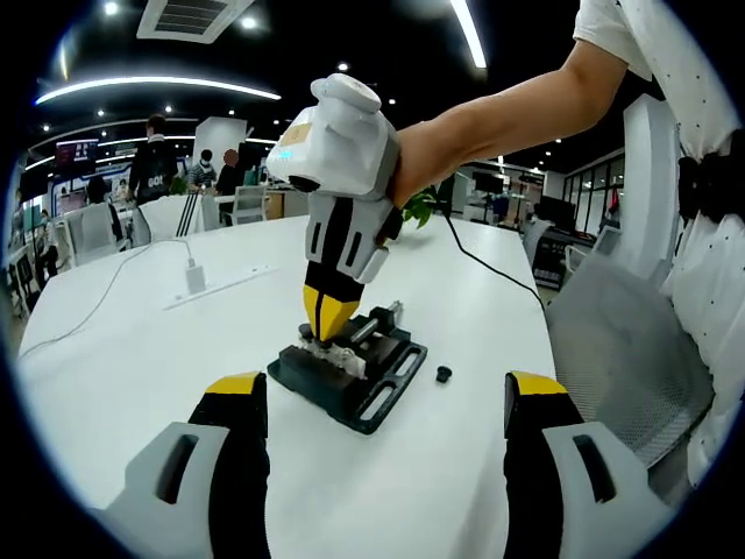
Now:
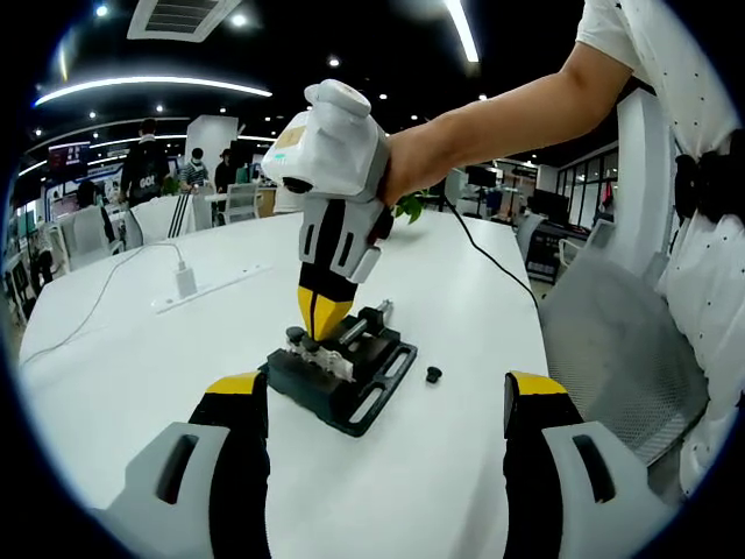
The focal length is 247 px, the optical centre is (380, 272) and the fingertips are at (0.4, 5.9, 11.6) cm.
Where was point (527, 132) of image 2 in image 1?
[533, 127]
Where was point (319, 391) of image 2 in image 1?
[331, 388]
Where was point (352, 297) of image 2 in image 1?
[358, 297]
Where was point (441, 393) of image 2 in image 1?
[451, 392]
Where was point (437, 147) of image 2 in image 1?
[446, 143]
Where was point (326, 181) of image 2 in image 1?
[334, 179]
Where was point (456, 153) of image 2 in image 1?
[465, 149]
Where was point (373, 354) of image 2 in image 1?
[384, 353]
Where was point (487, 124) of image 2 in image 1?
[493, 118]
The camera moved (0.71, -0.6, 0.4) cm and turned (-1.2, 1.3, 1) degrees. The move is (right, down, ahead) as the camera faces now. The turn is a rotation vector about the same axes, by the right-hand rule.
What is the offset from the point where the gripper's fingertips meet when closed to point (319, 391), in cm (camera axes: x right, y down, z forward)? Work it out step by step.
Same point in image 1: (331, 388)
Lens distortion: small
With the camera's turn undone = (331, 388) rotated by (1.2, -1.3, -1) degrees = (328, 383)
Disparity in x = 328 - 319 = 9 px, too small to triangulate
Depth by eye: about 18.3 cm
Right of the camera: about -5.1 cm
Down from the camera: about 10.0 cm
From the fingertips = (right, down, depth) - fingertips = (-5.1, 10.0, 18.3) - (0.4, 5.9, 11.6) = (-5.5, 4.1, 6.7) cm
If I closed now, would that point be between the fingertips? no
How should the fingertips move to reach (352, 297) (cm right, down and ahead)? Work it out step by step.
Same point in image 1: (358, 297)
Lens distortion: small
With the camera's turn undone = (358, 297) rotated by (1.2, -1.3, -1) degrees = (353, 292)
Disparity in y = 292 - 297 = -5 px, too small to triangulate
Depth by eye: about 19.9 cm
Right of the camera = (x - centre x) * depth / focal length = (352 - 380) * 19.9 / 247 = -2.3 cm
Down from the camera = (y - centre y) * depth / focal length = (297 - 272) * 19.9 / 247 = 2.0 cm
From the fingertips = (right, down, depth) - fingertips = (-2.3, 2.0, 19.9) - (0.4, 5.9, 11.6) = (-2.7, -3.9, 8.3) cm
If I closed now, would that point be between the fingertips? no
